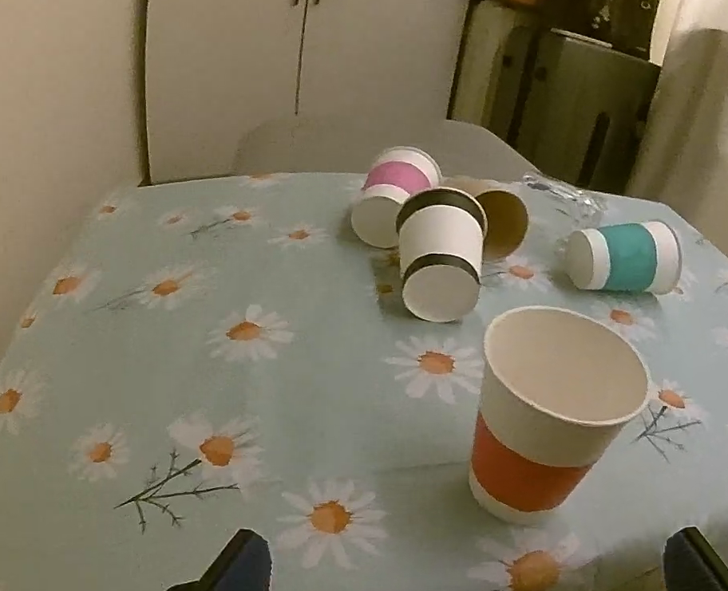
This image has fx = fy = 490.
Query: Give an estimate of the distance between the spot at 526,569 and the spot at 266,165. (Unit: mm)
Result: Just about 659 mm.
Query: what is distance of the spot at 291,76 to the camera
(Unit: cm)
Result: 144.7 cm from the camera.
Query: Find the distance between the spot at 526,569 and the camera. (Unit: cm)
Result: Roughly 19.3 cm from the viewpoint.
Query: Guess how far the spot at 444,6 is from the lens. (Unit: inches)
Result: About 54.0 in.
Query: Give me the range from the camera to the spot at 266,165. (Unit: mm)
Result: Maybe 722 mm.
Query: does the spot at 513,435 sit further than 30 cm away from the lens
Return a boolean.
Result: false
